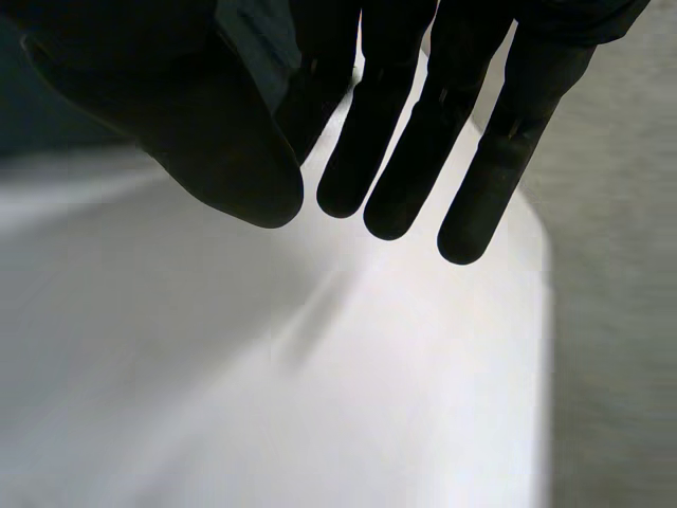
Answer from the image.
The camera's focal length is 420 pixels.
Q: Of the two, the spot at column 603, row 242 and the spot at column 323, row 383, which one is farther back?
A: The spot at column 603, row 242
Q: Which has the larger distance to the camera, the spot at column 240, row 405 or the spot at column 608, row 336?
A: The spot at column 608, row 336
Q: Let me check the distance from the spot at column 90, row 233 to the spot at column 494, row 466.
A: About 28.5 cm
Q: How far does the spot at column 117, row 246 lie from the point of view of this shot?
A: About 16.6 cm
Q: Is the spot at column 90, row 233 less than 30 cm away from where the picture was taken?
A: Yes
